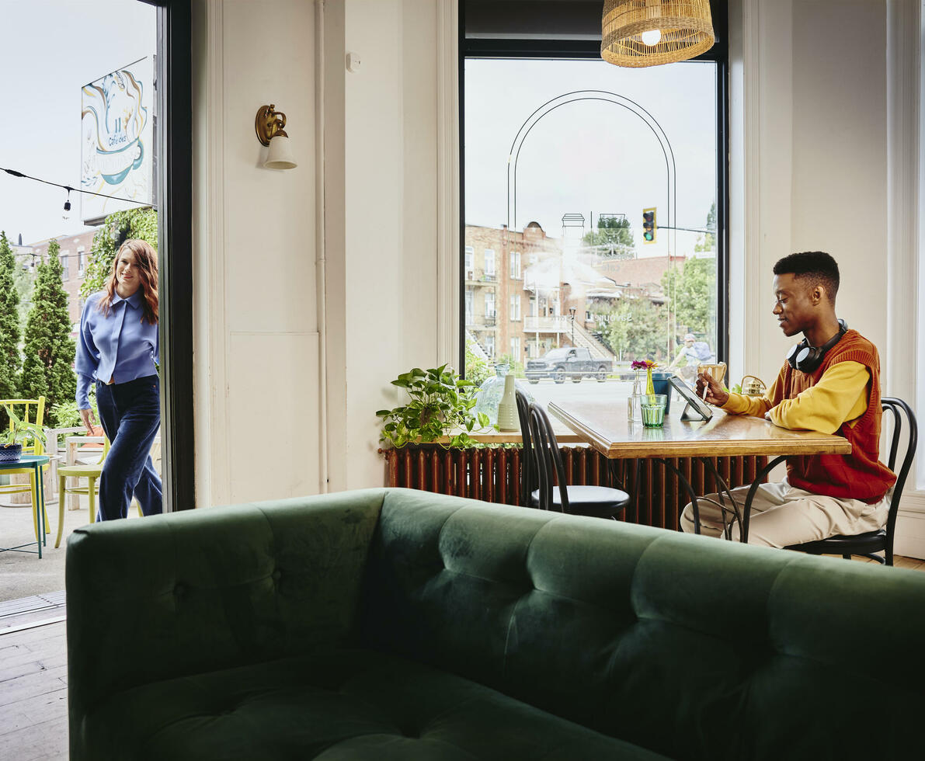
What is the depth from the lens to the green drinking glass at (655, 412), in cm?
250.4
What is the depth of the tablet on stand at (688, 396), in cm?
271.3
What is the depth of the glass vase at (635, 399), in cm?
262.3
